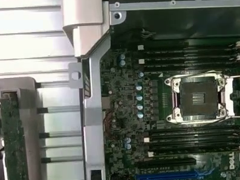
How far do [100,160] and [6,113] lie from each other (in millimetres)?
157

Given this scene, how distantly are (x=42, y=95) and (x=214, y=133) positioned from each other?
274mm

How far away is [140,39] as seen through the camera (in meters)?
0.349

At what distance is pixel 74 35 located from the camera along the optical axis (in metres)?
0.220

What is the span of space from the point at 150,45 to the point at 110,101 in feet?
0.338

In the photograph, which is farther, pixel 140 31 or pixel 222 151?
pixel 222 151

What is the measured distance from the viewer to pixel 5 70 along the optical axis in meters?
0.372

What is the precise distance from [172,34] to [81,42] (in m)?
0.173

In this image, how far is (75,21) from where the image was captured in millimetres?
212

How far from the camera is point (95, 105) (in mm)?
223

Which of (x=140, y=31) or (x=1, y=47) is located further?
(x=1, y=47)

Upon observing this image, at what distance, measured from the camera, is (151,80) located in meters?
0.363

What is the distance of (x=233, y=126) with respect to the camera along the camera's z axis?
14.50 inches

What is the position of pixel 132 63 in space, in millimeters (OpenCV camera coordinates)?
(19, -39, 363)

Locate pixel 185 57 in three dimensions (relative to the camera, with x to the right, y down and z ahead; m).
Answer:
(0.099, -0.049, 0.369)

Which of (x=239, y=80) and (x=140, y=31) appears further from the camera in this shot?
(x=239, y=80)

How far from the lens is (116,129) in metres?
0.357

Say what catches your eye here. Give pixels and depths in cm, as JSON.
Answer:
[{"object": "motherboard", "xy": [189, 119], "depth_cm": 36.6}, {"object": "gpu", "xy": [14, 149], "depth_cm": 30.5}]
